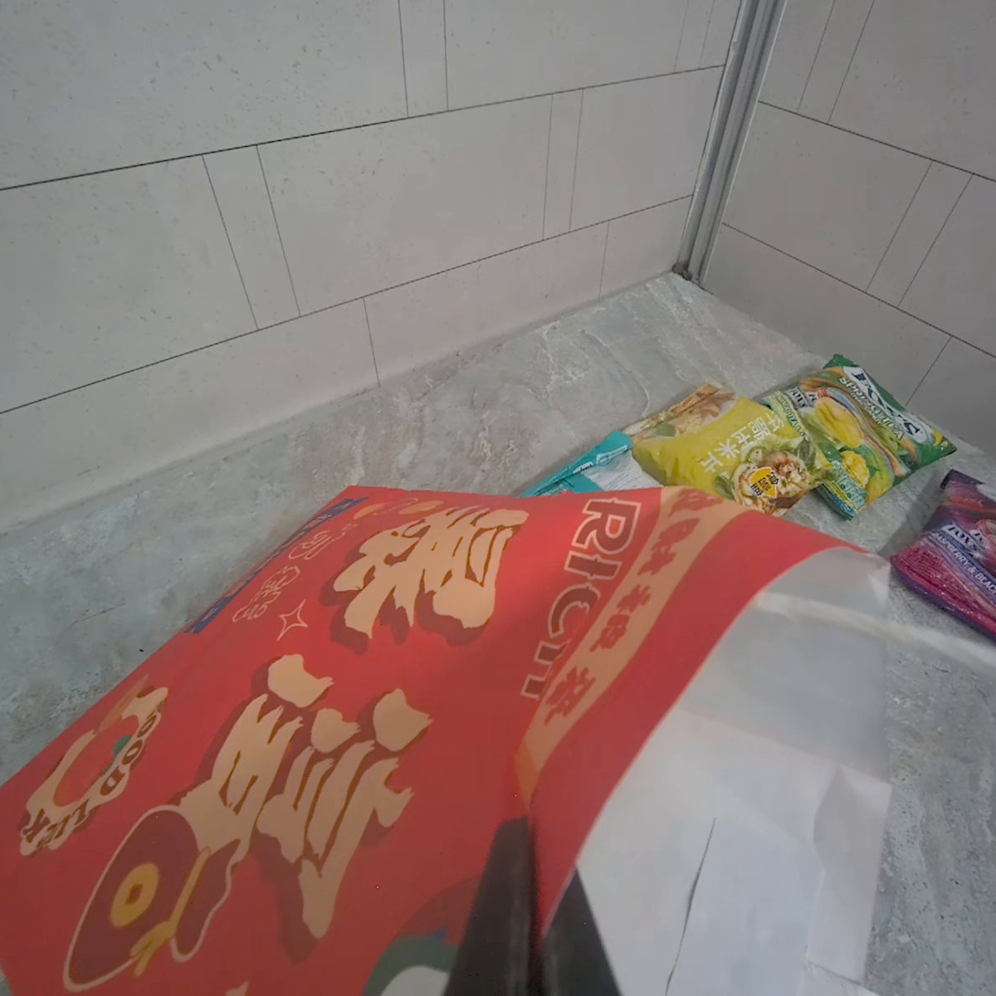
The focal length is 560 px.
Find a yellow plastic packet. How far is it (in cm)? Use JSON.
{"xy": [716, 444], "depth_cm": 46.8}
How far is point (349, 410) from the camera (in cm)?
49.9
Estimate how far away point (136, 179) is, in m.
0.365
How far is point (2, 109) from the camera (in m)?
0.313
